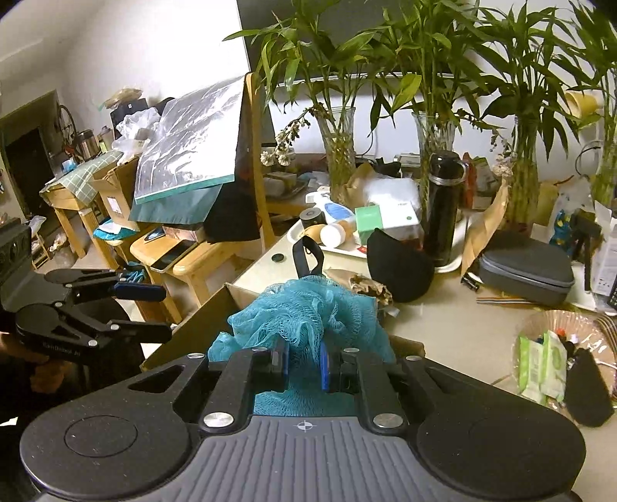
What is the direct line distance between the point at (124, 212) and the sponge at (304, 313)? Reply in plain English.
They're about 47.8 inches apart.
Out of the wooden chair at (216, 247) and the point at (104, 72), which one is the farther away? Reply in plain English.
I'd go with the point at (104, 72).
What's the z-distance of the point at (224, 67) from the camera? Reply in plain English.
Depth: 48.1 inches.
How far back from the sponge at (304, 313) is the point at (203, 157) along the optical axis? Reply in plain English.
27.5 inches farther.
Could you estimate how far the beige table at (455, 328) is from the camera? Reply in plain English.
17.9 inches from the camera.
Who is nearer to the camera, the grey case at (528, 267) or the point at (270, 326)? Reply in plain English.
The point at (270, 326) is closer to the camera.
